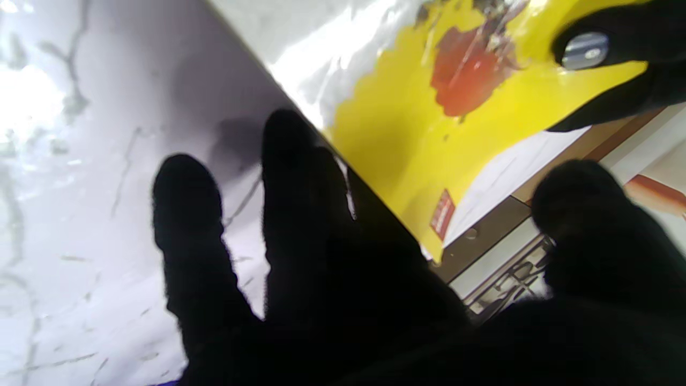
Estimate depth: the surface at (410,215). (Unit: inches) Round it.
5

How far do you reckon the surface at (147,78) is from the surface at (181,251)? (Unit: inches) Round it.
2

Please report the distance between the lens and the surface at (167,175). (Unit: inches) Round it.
3

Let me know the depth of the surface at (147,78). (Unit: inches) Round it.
3

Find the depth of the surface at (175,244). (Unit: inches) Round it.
3

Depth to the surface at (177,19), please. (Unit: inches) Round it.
3

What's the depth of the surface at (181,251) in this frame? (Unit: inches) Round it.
3

